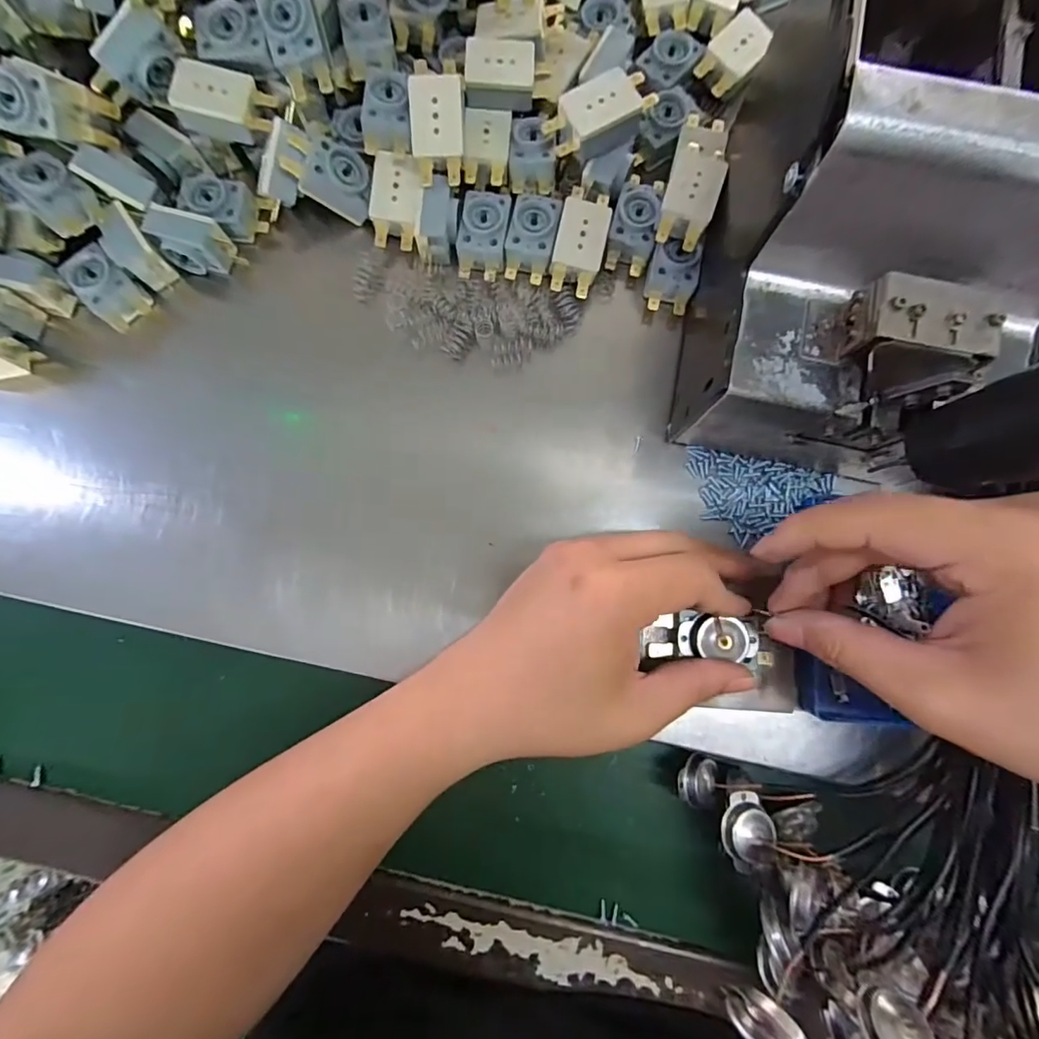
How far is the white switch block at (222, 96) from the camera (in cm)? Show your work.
Edge pixels: (167, 95), (271, 123)
Physical size ≈ 5.8 cm
Size in the image = √((271 − 167)² + (123 − 95)²) = 108 px
Focal length ≈ 510 px
Distance from the camera = focal length × physical size ÷ size in the image = 510 × 5.8 ÷ 108 = 27.4 cm
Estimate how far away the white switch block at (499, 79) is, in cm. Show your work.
Edge pixels: (499, 39), (499, 109)
Physical size ≈ 3.9 cm
Size in the image = 109 − 39 = 70 px
Distance from the camera = focal length × physical size ÷ size in the image = 510 × 3.9 ÷ 70 = 28.4 cm
